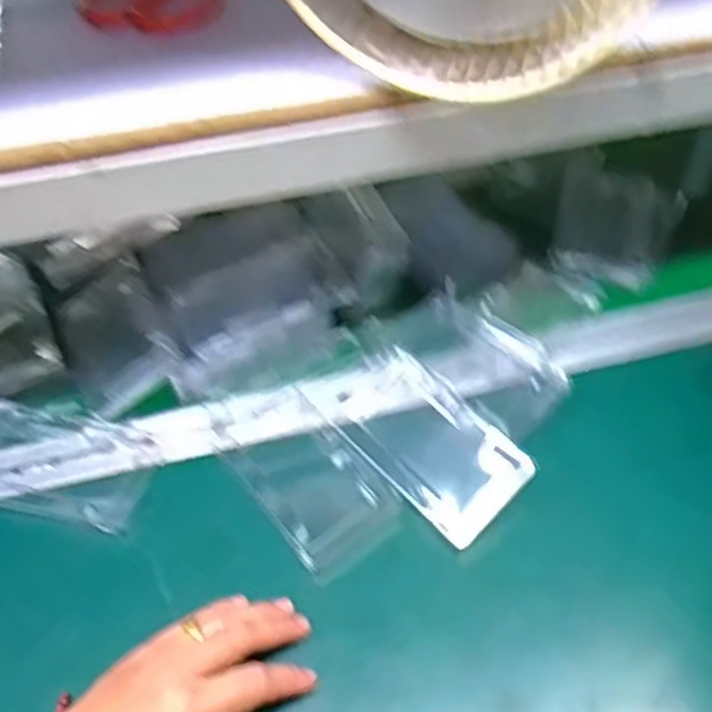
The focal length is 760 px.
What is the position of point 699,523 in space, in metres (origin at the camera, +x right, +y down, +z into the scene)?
(0.223, 0.109, 0.477)

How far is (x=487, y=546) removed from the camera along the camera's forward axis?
475 mm

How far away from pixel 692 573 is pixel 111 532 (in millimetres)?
370

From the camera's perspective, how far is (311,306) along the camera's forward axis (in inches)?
22.40

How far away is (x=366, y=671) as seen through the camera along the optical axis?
438 mm

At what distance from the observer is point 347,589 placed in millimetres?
468

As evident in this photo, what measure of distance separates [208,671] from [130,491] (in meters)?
0.157

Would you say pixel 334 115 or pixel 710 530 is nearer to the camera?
pixel 334 115

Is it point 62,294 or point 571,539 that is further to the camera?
point 62,294

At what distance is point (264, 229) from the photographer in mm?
652

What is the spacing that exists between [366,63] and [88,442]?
1.078 feet

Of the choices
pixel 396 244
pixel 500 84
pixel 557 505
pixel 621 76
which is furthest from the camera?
pixel 396 244

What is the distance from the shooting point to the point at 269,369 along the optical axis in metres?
0.578

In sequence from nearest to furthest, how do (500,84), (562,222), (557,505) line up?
(500,84) < (557,505) < (562,222)

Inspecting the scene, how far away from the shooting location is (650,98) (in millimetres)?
449

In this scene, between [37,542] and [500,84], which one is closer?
[500,84]

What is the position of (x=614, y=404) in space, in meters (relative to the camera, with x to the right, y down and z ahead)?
(0.180, 0.034, 0.519)

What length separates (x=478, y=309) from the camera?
1.858 ft

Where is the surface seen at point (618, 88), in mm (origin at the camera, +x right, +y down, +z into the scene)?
(152, -155, 439)

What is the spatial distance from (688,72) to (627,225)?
202 mm

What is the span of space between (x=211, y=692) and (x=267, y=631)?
50 mm

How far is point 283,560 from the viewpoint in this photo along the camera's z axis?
47.5 cm

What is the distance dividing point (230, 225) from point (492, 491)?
310 millimetres
